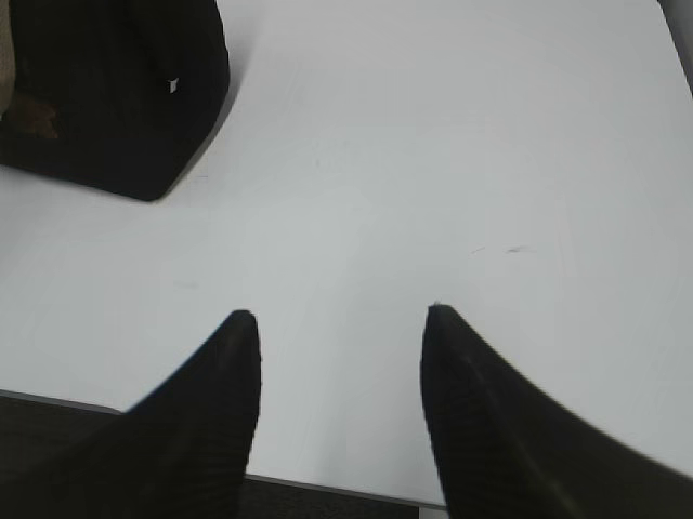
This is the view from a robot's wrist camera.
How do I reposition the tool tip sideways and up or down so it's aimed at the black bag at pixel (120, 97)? Left by 15.7 centimeters; up by 0.6 centimeters.
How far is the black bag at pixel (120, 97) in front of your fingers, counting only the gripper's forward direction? 30.2 centimeters.
